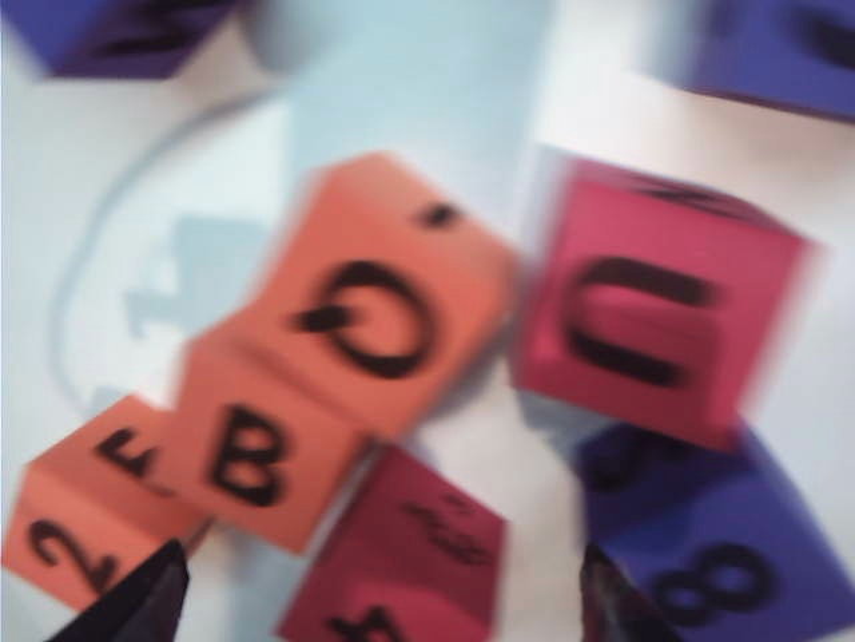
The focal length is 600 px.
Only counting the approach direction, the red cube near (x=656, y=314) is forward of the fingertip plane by 5.0 cm.
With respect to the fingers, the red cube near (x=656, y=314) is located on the right.
